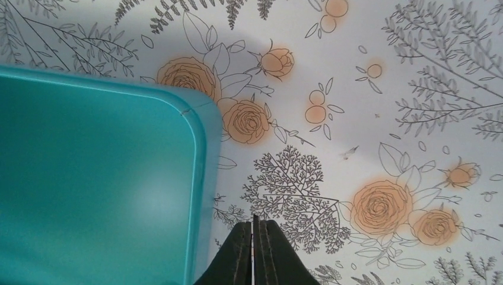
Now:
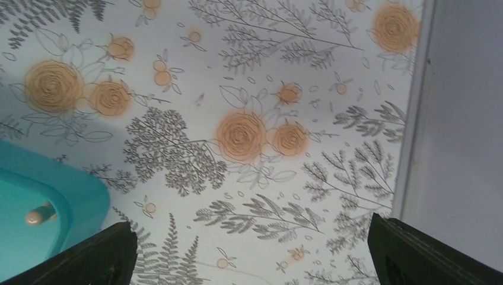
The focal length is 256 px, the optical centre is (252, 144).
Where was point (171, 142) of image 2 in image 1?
[298, 192]
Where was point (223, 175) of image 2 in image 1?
[343, 242]
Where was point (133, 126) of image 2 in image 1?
[263, 162]
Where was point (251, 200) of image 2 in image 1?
[361, 276]
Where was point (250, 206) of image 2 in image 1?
[358, 281]
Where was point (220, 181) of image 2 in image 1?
[337, 248]
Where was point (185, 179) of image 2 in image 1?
[300, 235]
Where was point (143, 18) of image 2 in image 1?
[317, 28]
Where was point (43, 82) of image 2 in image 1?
[176, 82]
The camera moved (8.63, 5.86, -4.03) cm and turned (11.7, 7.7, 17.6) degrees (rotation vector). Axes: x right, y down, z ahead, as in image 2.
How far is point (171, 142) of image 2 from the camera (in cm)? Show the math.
In image 1: (298, 192)
Lens distortion: small
Without the rotation = (298, 192) rotated by (-11.7, -7.7, -17.6) degrees = (286, 235)
Disparity in x = 286 - 171 = 115 px
Pixels from centre = 286 - 252 = 34 px
Depth = (focal length · move right - pixels from centre · move ahead) / disparity = (256 · 8.63 - 34 · (-4.03)) / 115 = (2209.28 - (-137.02)) / 115 = 2346.3 / 115 = 20.4 cm
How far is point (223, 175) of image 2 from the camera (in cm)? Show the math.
In image 1: (343, 242)
Lens distortion: small
Without the rotation = (343, 242) rotated by (-11.7, -7.7, -17.6) degrees = (347, 271)
Disparity in x = 347 - 223 = 124 px
Pixels from centre = 347 - 252 = 95 px
Depth = (focal length · move right - pixels from centre · move ahead) / disparity = (256 · 8.63 - 95 · (-4.03)) / 124 = (2209.28 - (-382.85)) / 124 = 2592.13 / 124 = 20.9 cm
